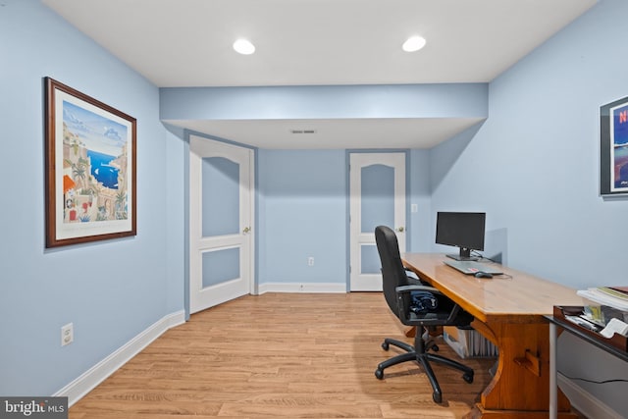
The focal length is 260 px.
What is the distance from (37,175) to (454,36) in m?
2.76

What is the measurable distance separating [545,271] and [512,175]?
78 cm

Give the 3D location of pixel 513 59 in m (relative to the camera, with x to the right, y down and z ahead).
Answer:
(1.60, -1.20, 2.08)

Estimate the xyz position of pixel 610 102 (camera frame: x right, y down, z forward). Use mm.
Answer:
(1630, -587, 1429)

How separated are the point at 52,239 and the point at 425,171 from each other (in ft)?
12.9

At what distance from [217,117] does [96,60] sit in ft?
3.09

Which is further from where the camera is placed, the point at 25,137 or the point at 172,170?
the point at 172,170

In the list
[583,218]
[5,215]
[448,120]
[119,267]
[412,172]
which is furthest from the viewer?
[412,172]

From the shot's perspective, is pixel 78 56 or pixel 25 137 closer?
pixel 25 137

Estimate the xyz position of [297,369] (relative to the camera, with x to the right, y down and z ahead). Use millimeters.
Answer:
(-125, 1234, 2008)

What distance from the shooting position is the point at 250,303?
3379 millimetres

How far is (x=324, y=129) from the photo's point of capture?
284cm

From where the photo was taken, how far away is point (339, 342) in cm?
239

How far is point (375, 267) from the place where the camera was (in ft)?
12.5

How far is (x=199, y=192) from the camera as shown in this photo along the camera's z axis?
3049 millimetres

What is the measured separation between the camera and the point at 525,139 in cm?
202

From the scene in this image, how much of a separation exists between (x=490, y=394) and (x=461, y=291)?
53 centimetres

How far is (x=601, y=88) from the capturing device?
4.85 feet

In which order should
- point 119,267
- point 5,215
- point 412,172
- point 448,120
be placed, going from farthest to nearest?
1. point 412,172
2. point 448,120
3. point 119,267
4. point 5,215

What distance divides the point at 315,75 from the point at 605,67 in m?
1.88

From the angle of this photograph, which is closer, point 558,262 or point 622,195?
point 622,195

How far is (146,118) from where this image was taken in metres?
2.43

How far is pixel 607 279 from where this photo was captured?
4.75 ft
